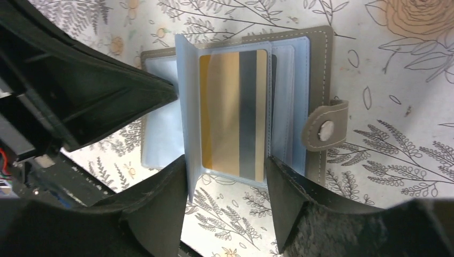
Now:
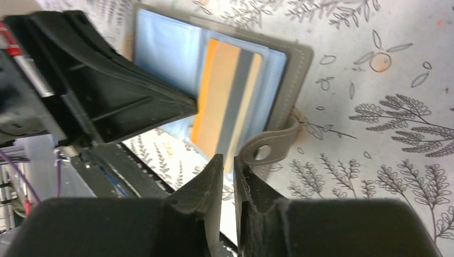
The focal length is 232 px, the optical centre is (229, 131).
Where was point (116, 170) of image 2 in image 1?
[72, 194]
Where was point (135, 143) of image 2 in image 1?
[93, 165]
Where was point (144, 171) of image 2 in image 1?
[105, 192]
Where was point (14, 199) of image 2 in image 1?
out of view
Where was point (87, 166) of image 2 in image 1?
[35, 192]
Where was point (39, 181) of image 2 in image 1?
out of view
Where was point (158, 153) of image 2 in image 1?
[119, 174]
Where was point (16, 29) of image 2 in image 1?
out of view
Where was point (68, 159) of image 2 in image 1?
[8, 186]
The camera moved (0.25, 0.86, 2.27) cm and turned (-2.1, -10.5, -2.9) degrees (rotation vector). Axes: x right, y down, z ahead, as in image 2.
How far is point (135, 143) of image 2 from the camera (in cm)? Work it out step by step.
In image 1: (93, 165)
Lens distortion: small
Without the rotation = (93, 165) rotated by (2.1, 10.5, 2.9) degrees = (144, 149)
Disparity in x = 144 - 135 = 9 px, too small to triangulate
Depth ≈ 27.4 cm
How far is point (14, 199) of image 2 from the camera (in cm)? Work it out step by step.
In image 1: out of view, so can't triangulate
Depth ≈ 104.7 cm
